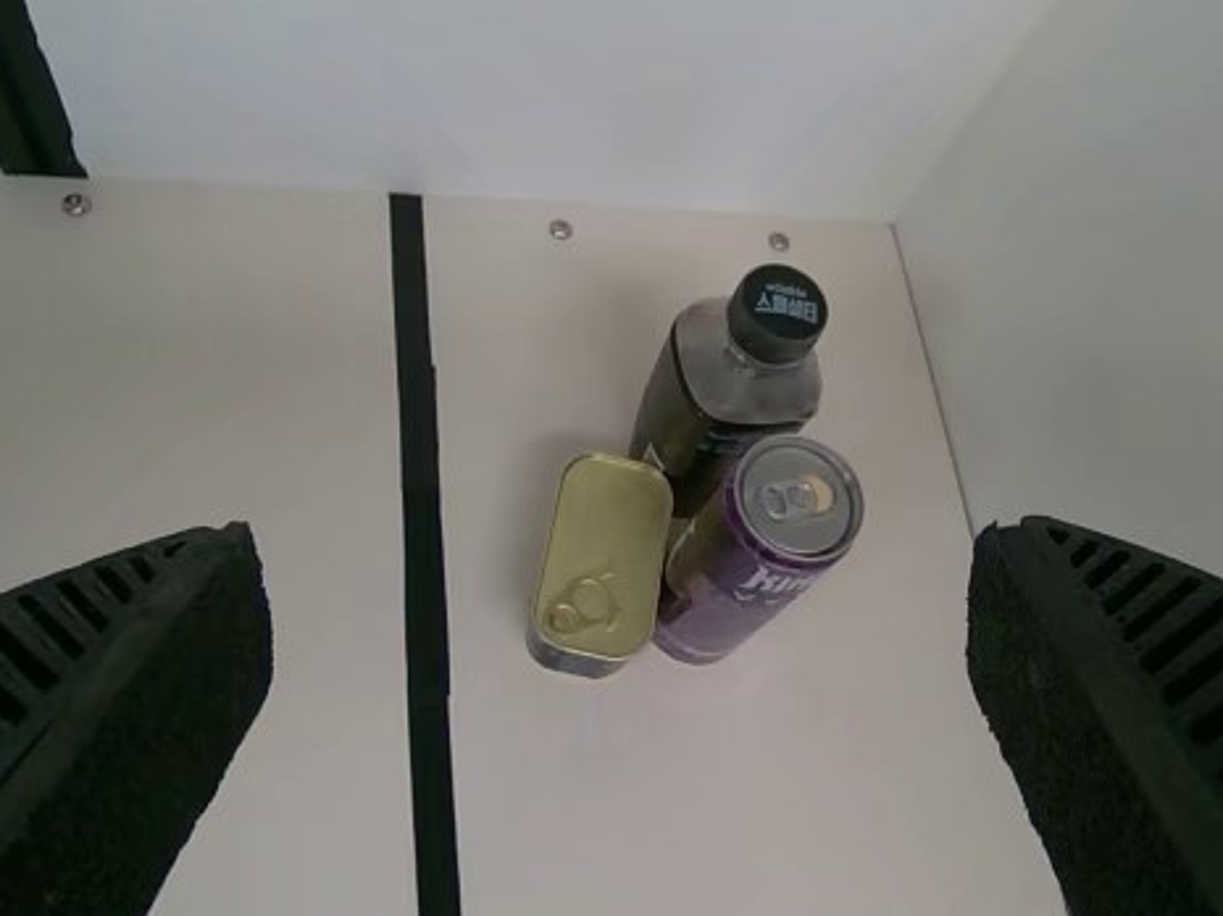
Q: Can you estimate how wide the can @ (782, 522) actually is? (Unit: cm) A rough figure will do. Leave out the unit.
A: 5
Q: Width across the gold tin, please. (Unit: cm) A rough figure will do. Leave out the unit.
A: 5
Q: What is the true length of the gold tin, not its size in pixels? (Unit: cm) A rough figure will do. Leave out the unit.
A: 10
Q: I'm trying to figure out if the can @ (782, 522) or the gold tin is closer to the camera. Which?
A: can
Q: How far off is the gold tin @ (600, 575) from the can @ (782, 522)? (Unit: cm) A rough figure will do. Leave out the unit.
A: 12
